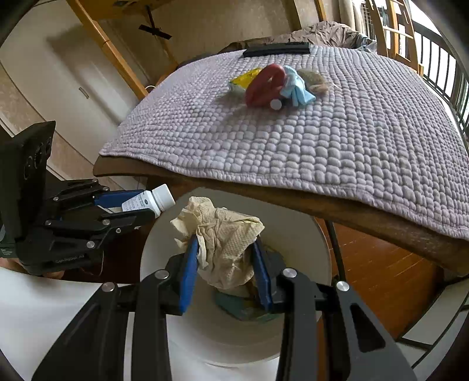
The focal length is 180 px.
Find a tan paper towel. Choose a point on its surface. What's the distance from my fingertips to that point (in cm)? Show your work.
Where the fingertips would meet: pixel (228, 247), depth ≈ 12.9 cm
Tan paper towel: pixel (225, 233), depth ≈ 11.0 cm
Forward = object depth − fingertip depth = 11.0 − 12.9 = -1.9 cm
Right of the fingertips ≈ -0.2 cm
Down from the fingertips ≈ -1.4 cm
Total distance = √(forward² + right² + down²) = √((-1.9)² + (-0.2)² + (-1.4)²) = 2.4 cm
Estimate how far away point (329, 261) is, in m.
0.18
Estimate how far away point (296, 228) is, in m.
0.20
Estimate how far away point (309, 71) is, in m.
0.18
